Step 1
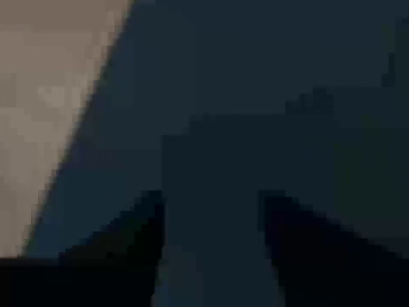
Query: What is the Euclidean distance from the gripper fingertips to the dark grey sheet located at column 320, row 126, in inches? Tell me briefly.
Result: Close to 3.0 inches.
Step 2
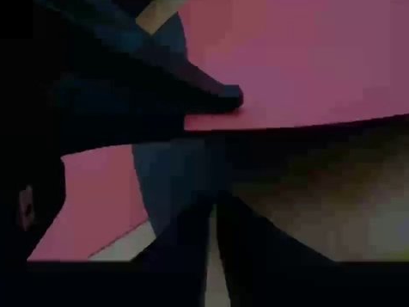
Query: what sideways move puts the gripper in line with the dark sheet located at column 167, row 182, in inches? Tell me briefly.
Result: Roughly 0.9 inches to the left for the dark sheet located at column 167, row 182.
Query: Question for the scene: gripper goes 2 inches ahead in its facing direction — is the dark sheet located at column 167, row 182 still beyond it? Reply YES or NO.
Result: YES.
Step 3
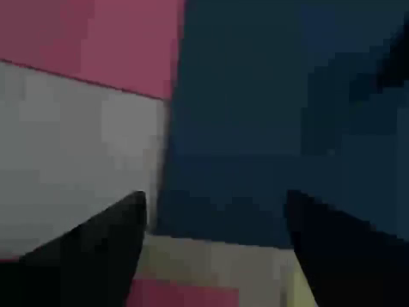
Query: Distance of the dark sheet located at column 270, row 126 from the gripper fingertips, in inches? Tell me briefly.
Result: I estimate 2.3 inches.
